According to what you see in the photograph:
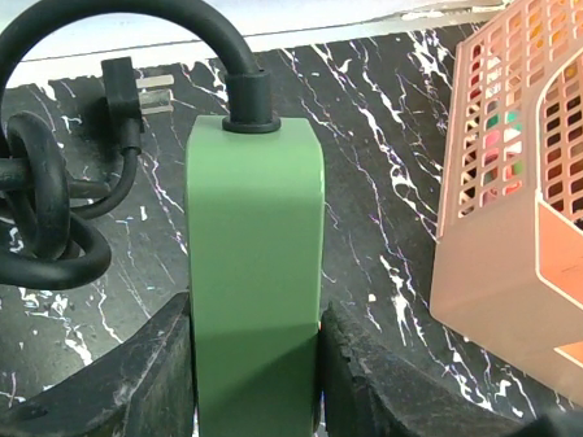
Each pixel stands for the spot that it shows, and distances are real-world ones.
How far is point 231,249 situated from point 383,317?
11.13 inches

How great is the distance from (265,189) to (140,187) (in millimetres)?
220

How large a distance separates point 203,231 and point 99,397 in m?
0.04

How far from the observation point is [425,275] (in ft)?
1.38

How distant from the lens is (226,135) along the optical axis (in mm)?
119

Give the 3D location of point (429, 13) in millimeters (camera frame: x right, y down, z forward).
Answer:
(141, -211, 594)

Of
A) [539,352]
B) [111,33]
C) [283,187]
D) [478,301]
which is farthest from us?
[539,352]

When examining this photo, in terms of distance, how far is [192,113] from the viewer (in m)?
0.36

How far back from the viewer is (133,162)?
0.990 feet

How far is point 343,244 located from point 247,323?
0.27 meters

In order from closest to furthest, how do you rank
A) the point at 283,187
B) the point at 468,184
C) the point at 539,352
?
the point at 283,187 < the point at 539,352 < the point at 468,184

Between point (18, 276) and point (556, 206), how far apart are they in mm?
439

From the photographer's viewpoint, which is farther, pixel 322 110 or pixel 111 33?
pixel 322 110

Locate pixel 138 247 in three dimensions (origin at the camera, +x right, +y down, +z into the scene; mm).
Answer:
(-83, 16, 299)

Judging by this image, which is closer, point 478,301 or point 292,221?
point 292,221

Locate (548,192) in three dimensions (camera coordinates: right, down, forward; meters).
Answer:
(0.220, -0.022, 0.490)

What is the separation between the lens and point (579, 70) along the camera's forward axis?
0.55 meters

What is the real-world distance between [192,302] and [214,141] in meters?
0.03

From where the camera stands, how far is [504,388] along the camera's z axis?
1.377 ft

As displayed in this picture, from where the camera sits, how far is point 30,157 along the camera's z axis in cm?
15.4

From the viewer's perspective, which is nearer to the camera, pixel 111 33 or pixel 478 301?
pixel 111 33

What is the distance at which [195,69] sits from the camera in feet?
1.24

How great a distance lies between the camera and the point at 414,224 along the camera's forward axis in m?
0.44
